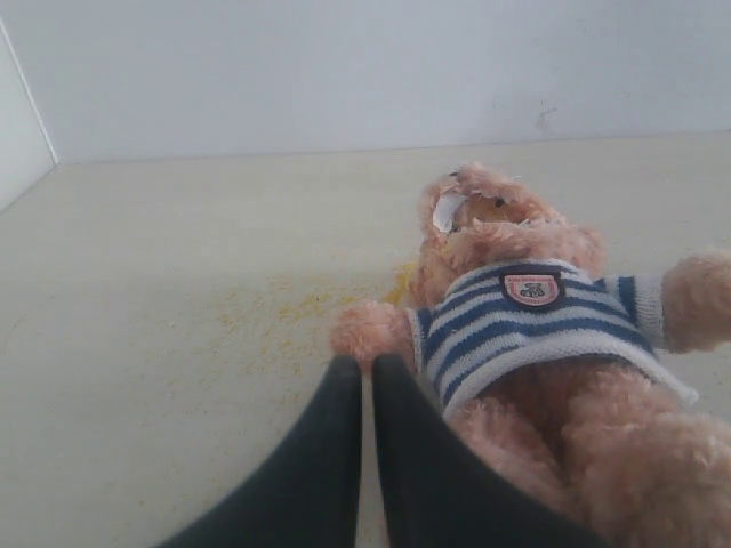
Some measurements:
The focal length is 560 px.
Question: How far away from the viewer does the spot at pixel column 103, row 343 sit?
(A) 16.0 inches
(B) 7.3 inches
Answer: A

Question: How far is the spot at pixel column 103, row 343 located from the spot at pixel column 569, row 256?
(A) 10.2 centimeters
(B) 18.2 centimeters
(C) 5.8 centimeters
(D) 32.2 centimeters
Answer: D

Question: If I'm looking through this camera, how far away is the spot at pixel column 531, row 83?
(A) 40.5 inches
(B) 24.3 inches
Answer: B

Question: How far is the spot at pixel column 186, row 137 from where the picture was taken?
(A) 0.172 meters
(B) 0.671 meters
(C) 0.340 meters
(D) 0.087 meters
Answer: B

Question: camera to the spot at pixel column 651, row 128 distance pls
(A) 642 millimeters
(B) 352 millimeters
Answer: A

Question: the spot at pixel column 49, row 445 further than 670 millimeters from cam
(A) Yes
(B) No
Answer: B

